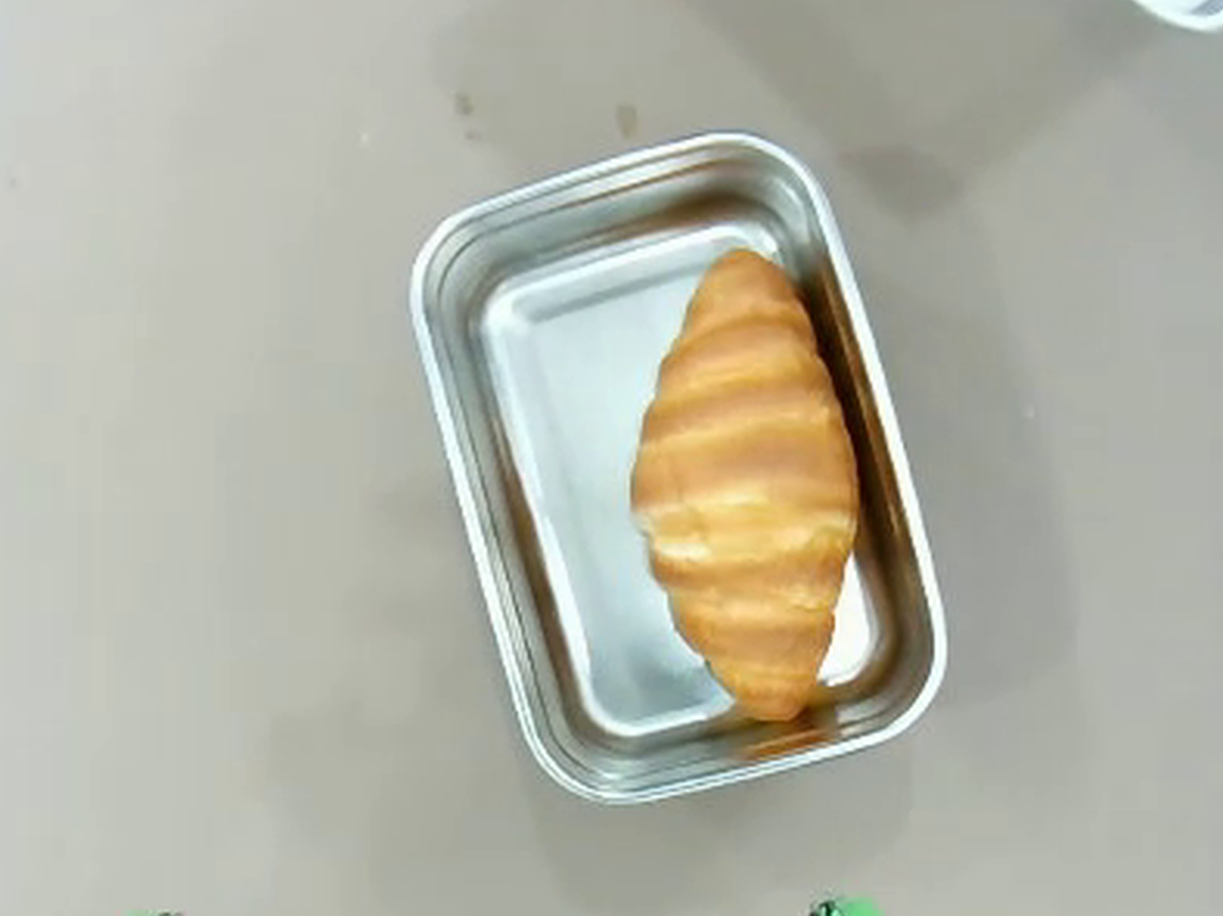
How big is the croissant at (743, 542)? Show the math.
Real span ≈ 14.5 cm
Opposite edges: (743, 253), (743, 709)
Span in pixels = 709 − 253 = 456 px
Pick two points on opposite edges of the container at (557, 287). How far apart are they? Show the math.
Real span ≈ 19.0 cm
Opposite edges: (598, 165), (761, 774)
Span in pixels = √((761 − 598)² + (774 − 165)²) = 630 px
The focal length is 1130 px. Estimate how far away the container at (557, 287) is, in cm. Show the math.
Distance = focal length × real span ÷ span in pixels = 1130 × 19.0 ÷ 630 = 34.1 cm
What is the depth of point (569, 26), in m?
0.36
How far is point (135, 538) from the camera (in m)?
0.42
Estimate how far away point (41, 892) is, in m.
0.44
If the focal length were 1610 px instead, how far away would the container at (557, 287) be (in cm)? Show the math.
Distance = focal length × real span ÷ span in pixels = 1610 × 19.0 ÷ 630 = 48.6 cm
